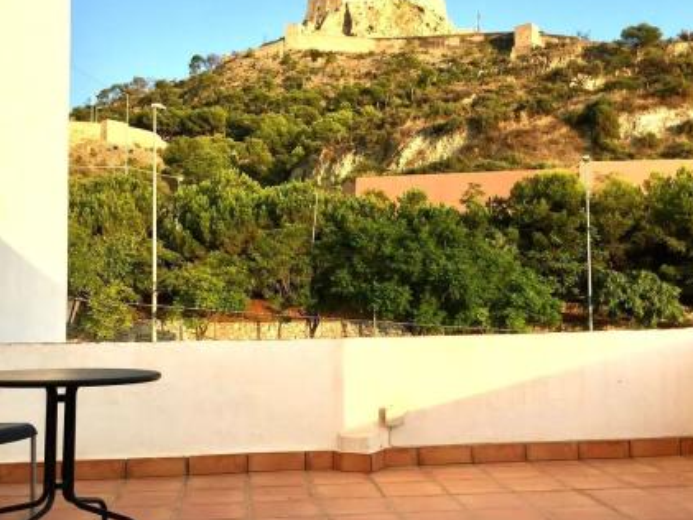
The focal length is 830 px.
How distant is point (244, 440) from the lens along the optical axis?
417cm

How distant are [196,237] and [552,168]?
13.6m

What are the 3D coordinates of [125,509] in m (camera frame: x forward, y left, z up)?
(3.42, 0.91, -1.03)

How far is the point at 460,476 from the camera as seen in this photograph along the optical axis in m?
4.00

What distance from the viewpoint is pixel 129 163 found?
40590 mm

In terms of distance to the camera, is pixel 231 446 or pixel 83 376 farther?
pixel 231 446

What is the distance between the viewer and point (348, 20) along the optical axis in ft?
249

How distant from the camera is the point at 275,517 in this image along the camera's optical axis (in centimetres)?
324

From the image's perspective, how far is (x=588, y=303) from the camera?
25.0 metres

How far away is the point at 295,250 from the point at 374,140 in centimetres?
1682

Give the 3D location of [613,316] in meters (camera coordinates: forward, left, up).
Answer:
(25.24, -8.19, -1.74)

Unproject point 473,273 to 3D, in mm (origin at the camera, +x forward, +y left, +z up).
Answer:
(23641, -3635, -402)

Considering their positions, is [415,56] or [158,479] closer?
[158,479]

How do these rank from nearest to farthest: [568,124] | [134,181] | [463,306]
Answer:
[463,306], [134,181], [568,124]

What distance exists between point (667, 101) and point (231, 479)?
4182 centimetres

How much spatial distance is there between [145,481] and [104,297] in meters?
19.2

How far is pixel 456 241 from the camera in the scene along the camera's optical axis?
2527 centimetres

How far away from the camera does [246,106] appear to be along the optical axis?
49029 millimetres

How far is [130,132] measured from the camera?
44.4m

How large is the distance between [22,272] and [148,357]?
77.3 inches

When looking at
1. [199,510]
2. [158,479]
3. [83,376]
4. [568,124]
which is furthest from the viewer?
[568,124]

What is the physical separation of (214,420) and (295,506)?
869 mm

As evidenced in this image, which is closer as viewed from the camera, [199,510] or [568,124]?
[199,510]
